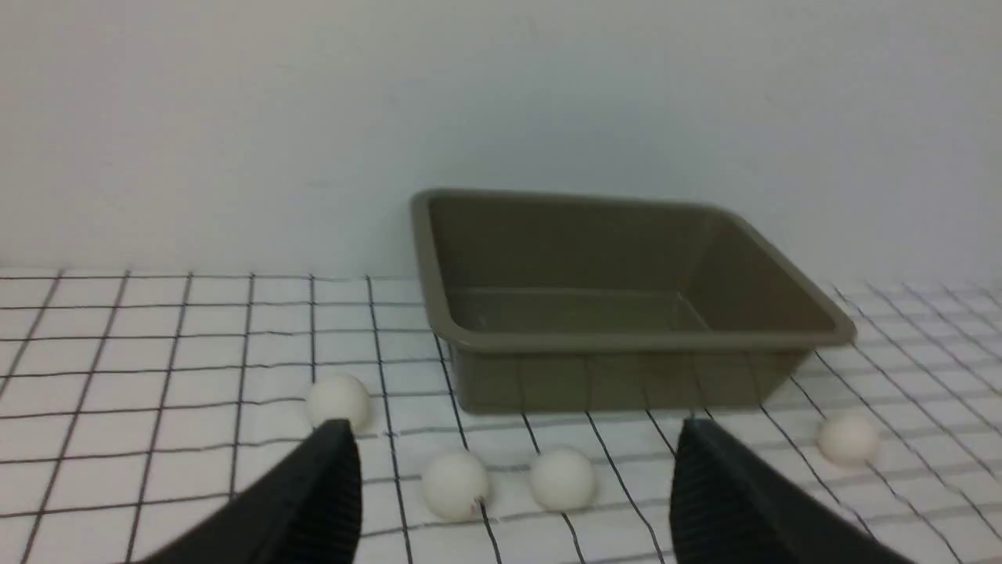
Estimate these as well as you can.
Estimate the distance between the camera and the ball @ 561,475. Report lengths in centimeters.
Answer: 42.8 centimeters
Jaw opening for the ball @ 561,475 in centimeters?
Answer: 4.0 centimeters
